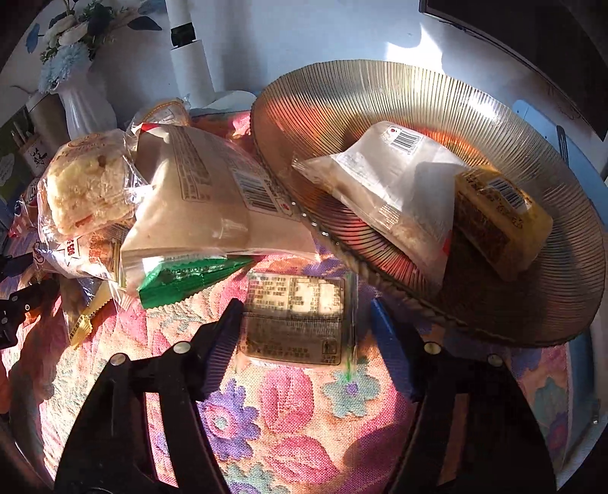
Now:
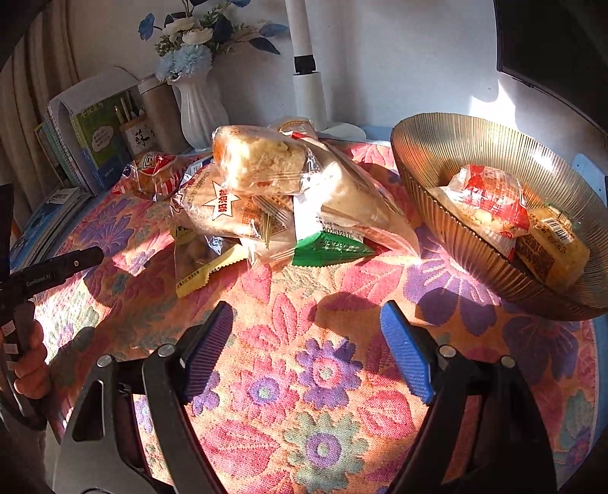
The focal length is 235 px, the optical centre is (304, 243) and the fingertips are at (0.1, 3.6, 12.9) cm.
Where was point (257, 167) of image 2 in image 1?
[71, 203]
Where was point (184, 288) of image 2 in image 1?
[75, 338]
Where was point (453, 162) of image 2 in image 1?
[362, 118]
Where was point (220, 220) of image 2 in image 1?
[72, 264]
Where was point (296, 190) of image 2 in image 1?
[128, 212]
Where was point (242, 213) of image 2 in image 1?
[88, 252]
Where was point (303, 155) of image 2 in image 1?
[120, 167]
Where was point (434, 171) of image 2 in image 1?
[336, 132]
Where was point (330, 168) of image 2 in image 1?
[157, 174]
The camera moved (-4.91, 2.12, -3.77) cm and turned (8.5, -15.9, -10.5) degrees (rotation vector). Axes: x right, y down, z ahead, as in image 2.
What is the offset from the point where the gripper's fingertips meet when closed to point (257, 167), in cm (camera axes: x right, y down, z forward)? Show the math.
Same point in image 1: (71, 203)
Lens distortion: too large to triangulate
Estimated depth ≈ 12.6 cm
Right of the camera ≈ -2.6 cm
Down from the camera ≈ -4.3 cm
Offset = (right, down, depth) − fingertips = (-2.6, -4.3, 12.6) − (0.1, 3.6, 12.9) = (-2.7, -7.9, -0.3) cm
Would the fingertips close on that exact spot? no
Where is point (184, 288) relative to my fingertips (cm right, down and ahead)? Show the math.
Same point in image 1: (75, 338)
Lens distortion: too large to triangulate
Estimated depth ≈ 16.7 cm
Right of the camera ≈ -9.5 cm
Down from the camera ≈ 3.6 cm
Offset = (right, down, depth) − fingertips = (-9.5, 3.6, 16.7) − (0.1, 3.6, 12.9) = (-9.6, 0.0, 3.8) cm
Would the fingertips close on that exact spot? no
